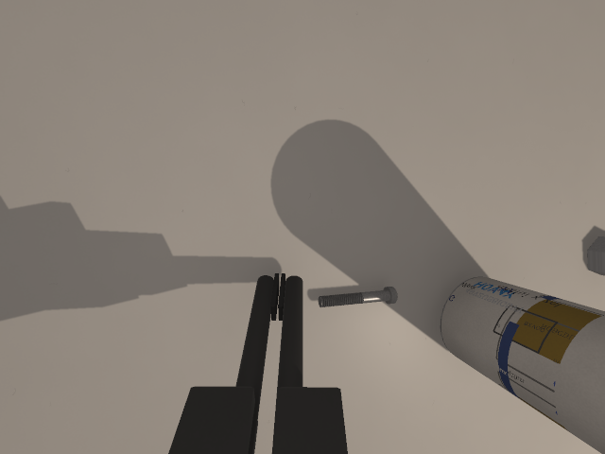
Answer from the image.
By my estimate, the surface at column 508, row 103 is 18 cm from the camera.
By my estimate, the surface at column 493, row 222 is 18 cm from the camera.
By my estimate, the surface at column 234, row 174 is 14 cm from the camera.
By my estimate, the bolt at pixel column 359, row 298 is 15 cm from the camera.
By my estimate, the can at pixel column 533, row 350 is 12 cm from the camera.
By my estimate, the surface at column 309, row 229 is 15 cm from the camera.
